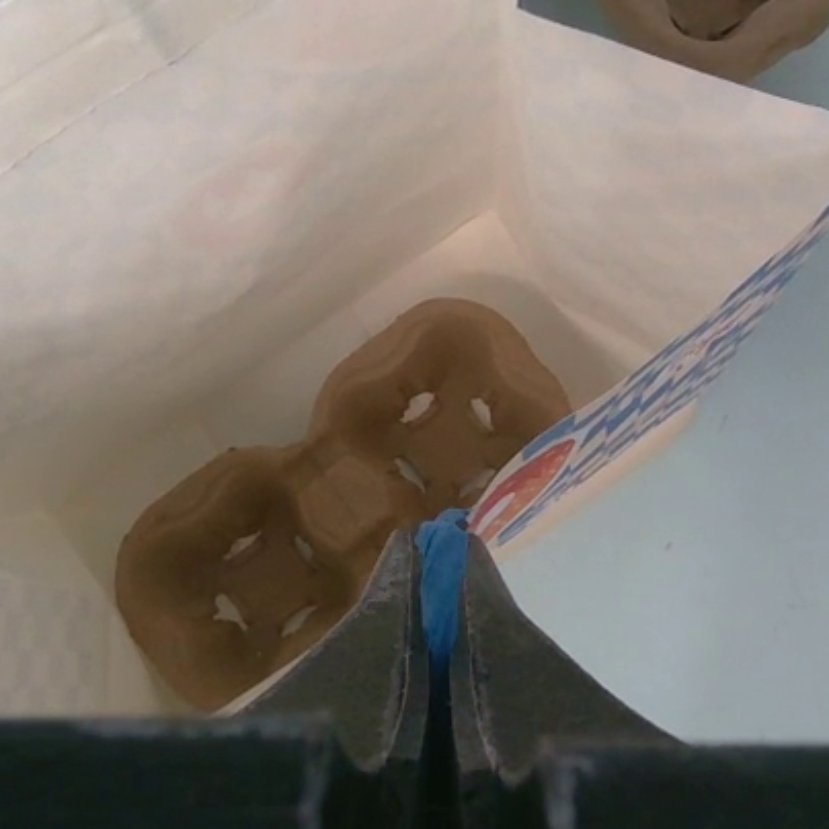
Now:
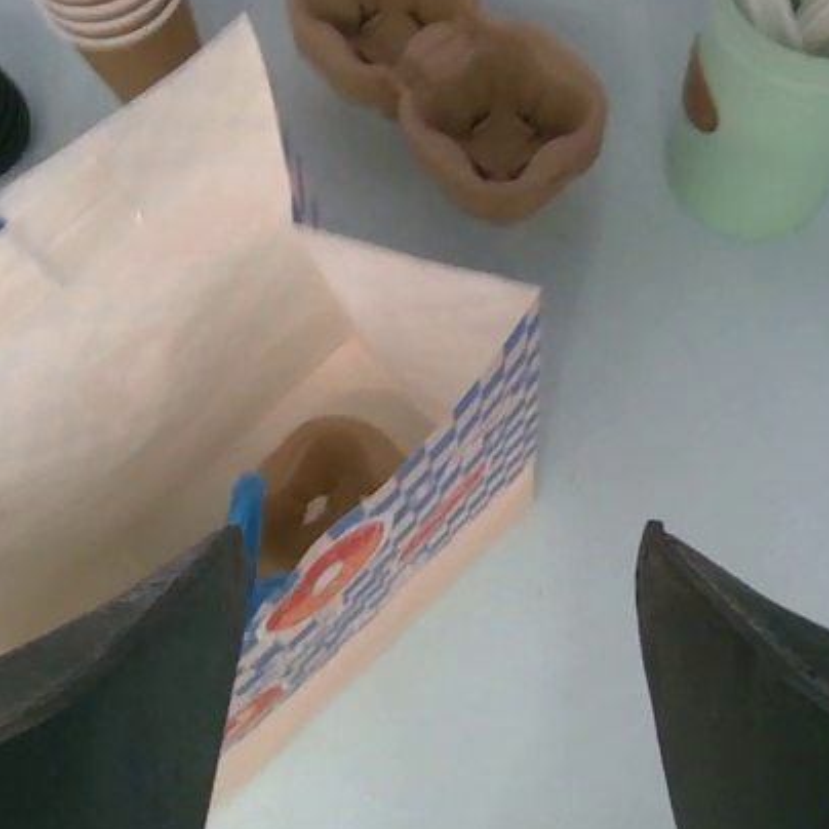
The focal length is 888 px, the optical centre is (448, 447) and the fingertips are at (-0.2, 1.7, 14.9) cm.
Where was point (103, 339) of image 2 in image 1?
[211, 150]
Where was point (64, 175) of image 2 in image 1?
out of view
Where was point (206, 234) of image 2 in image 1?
[362, 24]
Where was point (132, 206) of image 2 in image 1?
out of view
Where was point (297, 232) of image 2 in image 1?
[509, 28]
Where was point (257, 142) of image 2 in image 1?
out of view
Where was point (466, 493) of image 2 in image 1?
[650, 416]
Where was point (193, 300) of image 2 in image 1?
[330, 120]
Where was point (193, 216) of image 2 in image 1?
out of view
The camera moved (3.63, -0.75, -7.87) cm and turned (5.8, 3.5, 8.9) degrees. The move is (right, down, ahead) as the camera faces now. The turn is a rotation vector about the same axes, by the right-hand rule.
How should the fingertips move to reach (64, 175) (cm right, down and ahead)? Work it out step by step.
Same point in image 1: out of view, so can't triangulate
Estimated depth ≈ 27.8 cm
Right of the camera = (x - centre x) * depth / focal length = (64 - 448) * 27.8 / 888 = -12.0 cm
Down from the camera = (y - centre y) * depth / focal length = (175 - 447) * 27.8 / 888 = -8.5 cm
Offset = (right, down, depth) - fingertips = (-12.0, -8.5, 27.8) - (-0.2, 1.7, 14.9) = (-11.8, -10.2, 12.9) cm
If I closed now, would that point be between the fingertips? no
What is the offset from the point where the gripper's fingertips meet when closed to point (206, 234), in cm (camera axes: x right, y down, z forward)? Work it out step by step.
Same point in image 1: (362, 24)
Lens distortion: small
Corrected for the turn = (362, 24) rotated by (-5.8, -3.5, -8.9) degrees = (256, 147)
Disparity in y = 147 - 234 = -87 px
Pixels from centre = 147 - 447 = -300 px
Depth = (focal length * move down - pixels from centre * move ahead) / disparity = (888 * (-0.75) - (-300) * (-7.87)) / (-87) = (-666 - 2361) / (-87) = -3027 / (-87) = 34.8 cm
Right of the camera = (x - centre x) * depth / focal length = (206 - 448) * 34.8 / 888 = -9.5 cm
Down from the camera = (y - centre y) * depth / focal length = (234 - 447) * 34.8 / 888 = -8.3 cm
Offset = (right, down, depth) - fingertips = (-9.5, -8.3, 34.8) - (-0.2, 1.7, 14.9) = (-9.3, -10.0, 19.9) cm
If I closed now, would that point be between the fingertips? no
